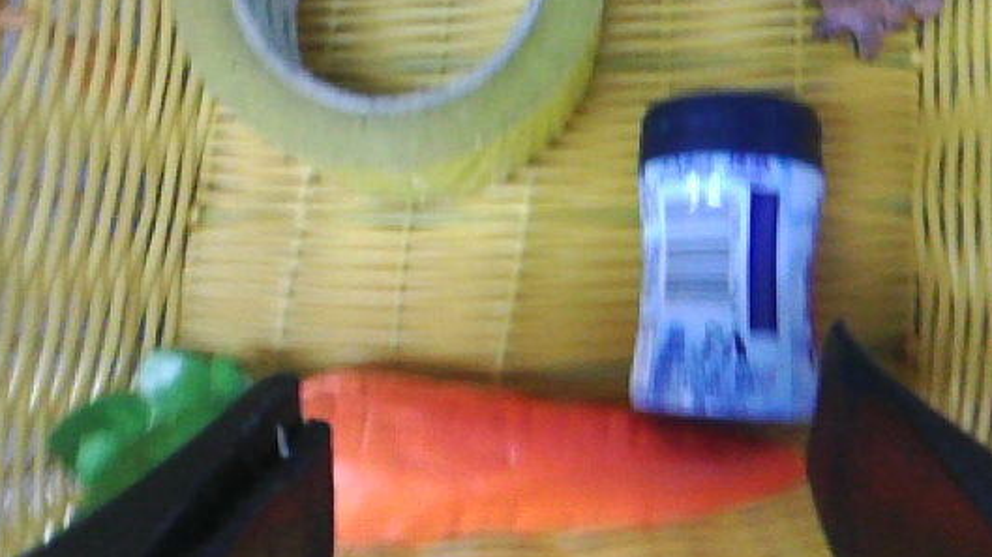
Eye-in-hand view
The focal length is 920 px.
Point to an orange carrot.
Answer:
<537, 458>
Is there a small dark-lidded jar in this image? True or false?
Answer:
True.
